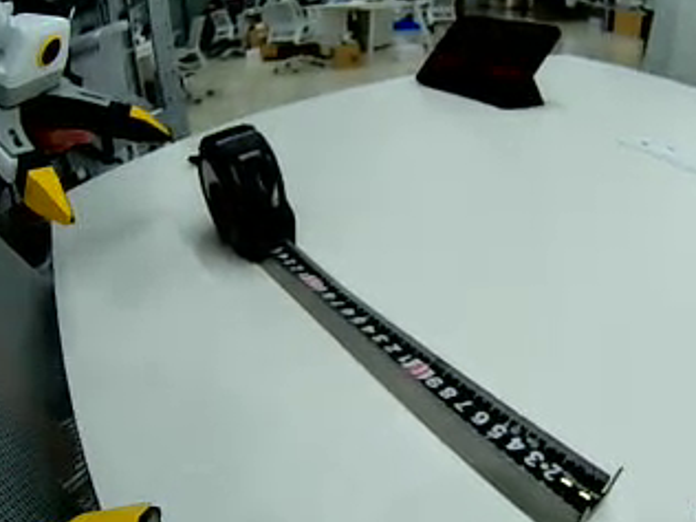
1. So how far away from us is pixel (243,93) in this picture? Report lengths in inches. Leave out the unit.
147.6
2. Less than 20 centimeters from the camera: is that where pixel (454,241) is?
No
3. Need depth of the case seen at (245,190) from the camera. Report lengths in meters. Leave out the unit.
0.308
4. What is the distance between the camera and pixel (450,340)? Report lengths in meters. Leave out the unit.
0.238
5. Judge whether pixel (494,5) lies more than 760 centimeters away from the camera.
No
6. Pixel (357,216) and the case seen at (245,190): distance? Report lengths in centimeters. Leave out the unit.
9.3
